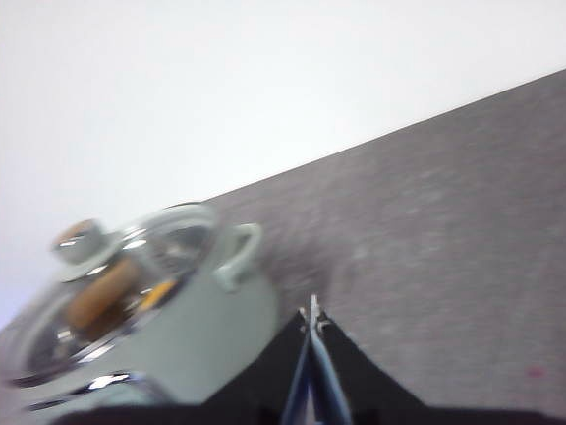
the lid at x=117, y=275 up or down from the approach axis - down
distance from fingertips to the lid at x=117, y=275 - 44.3 cm
